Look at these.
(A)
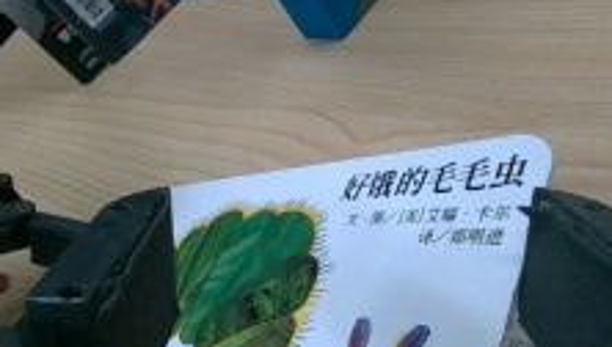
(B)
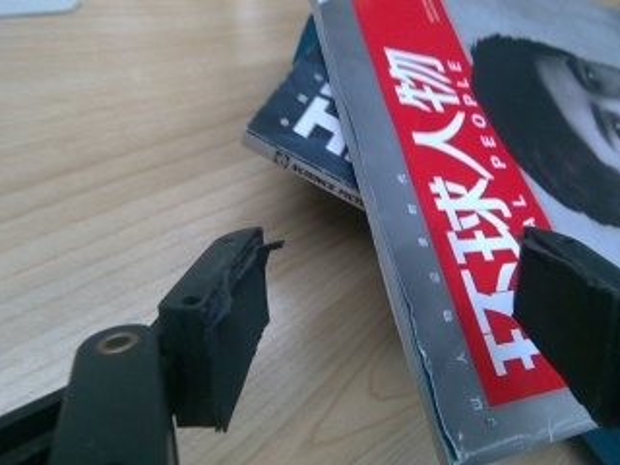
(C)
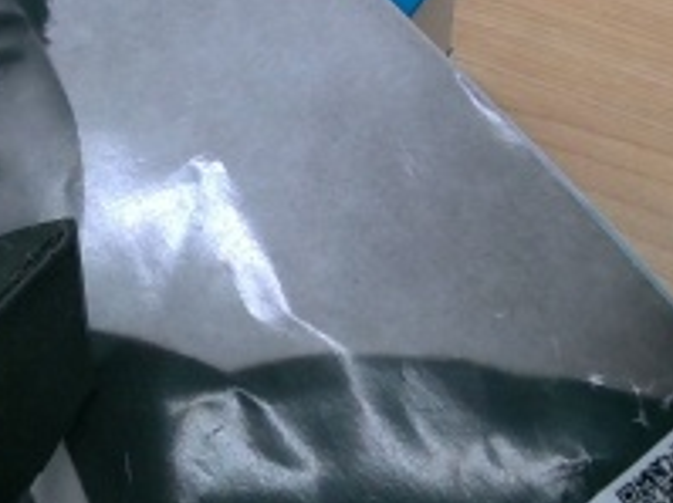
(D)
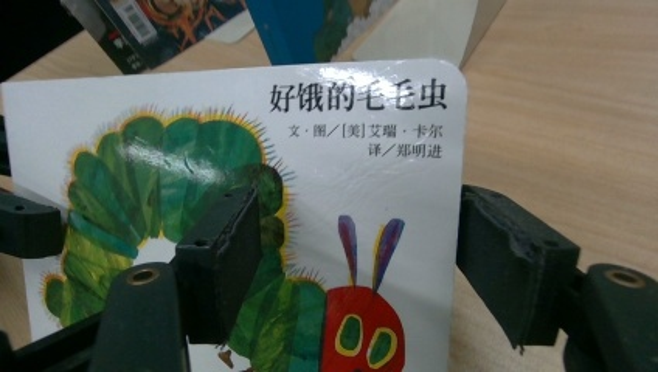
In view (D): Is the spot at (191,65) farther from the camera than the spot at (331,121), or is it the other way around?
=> the spot at (191,65)
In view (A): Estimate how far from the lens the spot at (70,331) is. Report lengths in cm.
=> approximately 6.5 centimetres
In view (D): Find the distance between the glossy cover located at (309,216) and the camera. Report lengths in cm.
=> approximately 9.3 centimetres
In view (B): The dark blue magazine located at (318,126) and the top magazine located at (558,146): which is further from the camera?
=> the top magazine
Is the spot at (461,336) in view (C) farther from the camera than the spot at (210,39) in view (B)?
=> no
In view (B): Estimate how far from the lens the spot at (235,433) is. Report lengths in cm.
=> approximately 14.1 centimetres
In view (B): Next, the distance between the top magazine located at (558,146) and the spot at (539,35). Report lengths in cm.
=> approximately 7.7 centimetres
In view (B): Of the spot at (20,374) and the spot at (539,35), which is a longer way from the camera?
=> the spot at (539,35)
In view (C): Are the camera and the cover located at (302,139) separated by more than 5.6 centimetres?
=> yes
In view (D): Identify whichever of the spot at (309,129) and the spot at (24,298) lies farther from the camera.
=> the spot at (24,298)
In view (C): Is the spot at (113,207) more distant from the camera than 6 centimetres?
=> yes
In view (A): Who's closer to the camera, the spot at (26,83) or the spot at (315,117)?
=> the spot at (315,117)
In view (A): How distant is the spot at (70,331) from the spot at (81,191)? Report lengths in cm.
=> approximately 27.1 centimetres
